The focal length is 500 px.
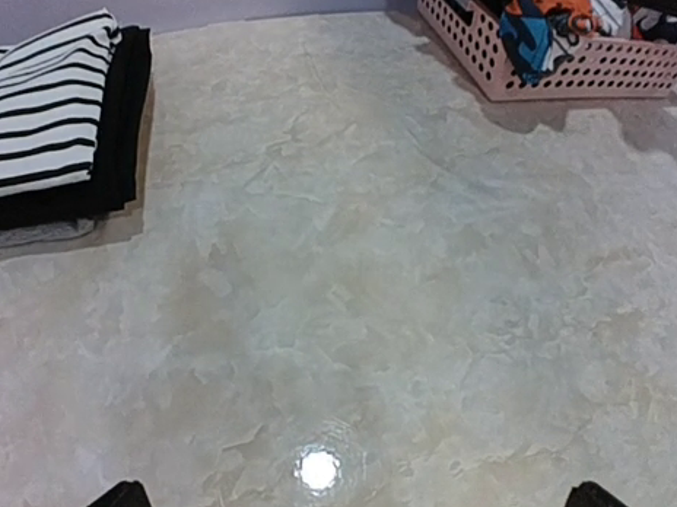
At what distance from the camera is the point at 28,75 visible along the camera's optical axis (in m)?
0.31

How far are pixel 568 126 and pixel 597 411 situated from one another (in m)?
0.28

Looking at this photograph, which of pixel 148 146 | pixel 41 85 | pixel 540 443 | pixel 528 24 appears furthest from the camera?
pixel 148 146

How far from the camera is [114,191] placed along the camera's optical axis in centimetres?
29.6

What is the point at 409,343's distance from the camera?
29.3cm

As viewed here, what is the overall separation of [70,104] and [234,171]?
0.434ft

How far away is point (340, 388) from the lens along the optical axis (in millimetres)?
274

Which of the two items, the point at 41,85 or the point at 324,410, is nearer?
the point at 324,410

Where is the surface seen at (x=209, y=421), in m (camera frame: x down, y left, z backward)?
(0.092, 0.072, -0.257)

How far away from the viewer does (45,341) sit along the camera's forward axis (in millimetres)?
275

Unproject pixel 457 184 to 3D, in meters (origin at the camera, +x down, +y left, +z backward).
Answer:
(-0.054, -0.091, -0.374)

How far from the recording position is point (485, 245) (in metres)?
0.34

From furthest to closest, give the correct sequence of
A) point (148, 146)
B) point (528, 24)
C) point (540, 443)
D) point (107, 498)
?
point (148, 146) → point (528, 24) → point (540, 443) → point (107, 498)

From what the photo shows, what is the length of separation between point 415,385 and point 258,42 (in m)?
0.38

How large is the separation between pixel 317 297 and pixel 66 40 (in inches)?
11.54

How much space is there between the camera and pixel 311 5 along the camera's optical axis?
532 millimetres

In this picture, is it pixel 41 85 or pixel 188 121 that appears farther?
pixel 188 121

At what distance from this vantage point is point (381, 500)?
23.7 cm

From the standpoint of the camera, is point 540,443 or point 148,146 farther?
point 148,146

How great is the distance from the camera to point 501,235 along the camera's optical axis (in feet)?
1.14

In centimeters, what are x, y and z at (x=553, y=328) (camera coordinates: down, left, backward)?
(4.9, -14.1, -30.4)

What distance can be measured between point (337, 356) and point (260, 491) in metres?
0.09

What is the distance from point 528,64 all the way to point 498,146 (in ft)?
0.25
